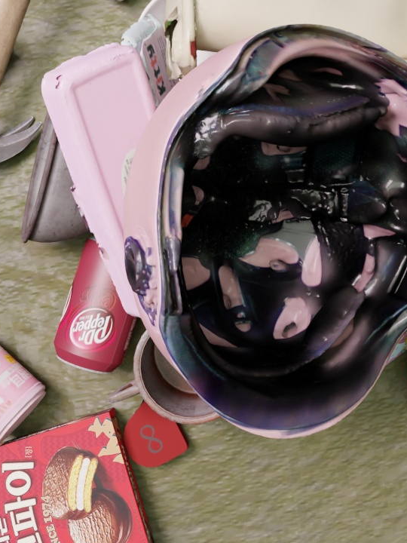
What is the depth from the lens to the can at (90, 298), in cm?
60.6
